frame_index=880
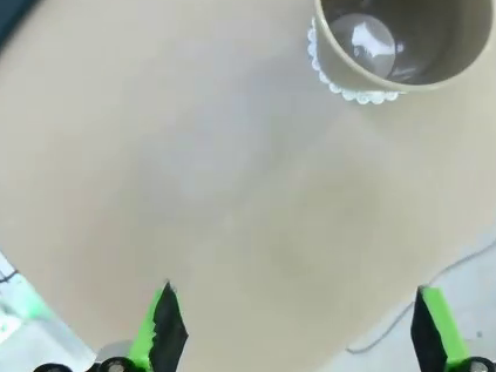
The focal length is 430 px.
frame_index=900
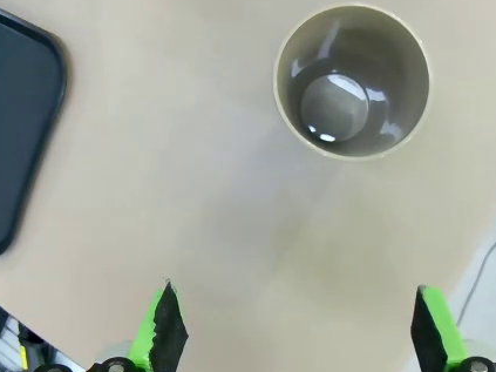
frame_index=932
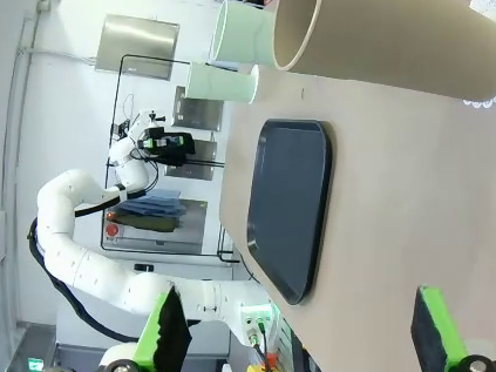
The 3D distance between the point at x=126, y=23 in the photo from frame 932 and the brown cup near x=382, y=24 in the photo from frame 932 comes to one hundred seventy-five inches.
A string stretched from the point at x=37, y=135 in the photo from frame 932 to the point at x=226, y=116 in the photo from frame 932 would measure seventy-nine inches.
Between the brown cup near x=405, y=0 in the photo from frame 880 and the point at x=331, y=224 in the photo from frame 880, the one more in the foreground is the brown cup near x=405, y=0 in the photo from frame 880.
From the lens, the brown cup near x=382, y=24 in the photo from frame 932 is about eight inches away.
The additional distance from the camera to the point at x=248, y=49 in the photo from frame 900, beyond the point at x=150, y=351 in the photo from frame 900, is eleven inches.
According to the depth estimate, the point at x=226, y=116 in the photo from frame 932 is one hundred seventy-six inches from the camera.
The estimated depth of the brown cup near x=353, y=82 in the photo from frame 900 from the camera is fourteen inches.
